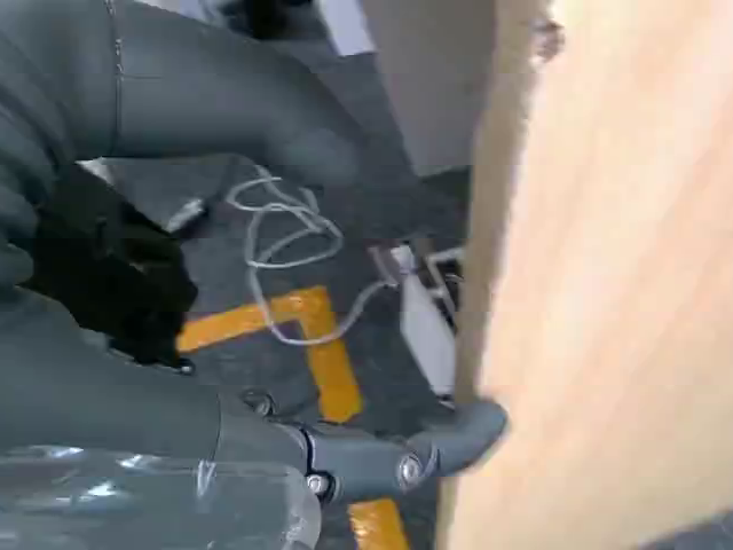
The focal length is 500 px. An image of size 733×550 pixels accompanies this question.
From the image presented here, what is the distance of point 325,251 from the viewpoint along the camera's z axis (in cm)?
86.7

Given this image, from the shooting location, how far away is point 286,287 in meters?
0.828

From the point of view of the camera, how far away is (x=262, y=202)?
38.17 inches

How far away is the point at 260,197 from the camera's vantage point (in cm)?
97.6

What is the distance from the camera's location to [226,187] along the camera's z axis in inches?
38.84

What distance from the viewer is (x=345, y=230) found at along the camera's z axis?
884mm

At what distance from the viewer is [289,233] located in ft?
2.983

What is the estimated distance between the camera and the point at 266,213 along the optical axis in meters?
0.958
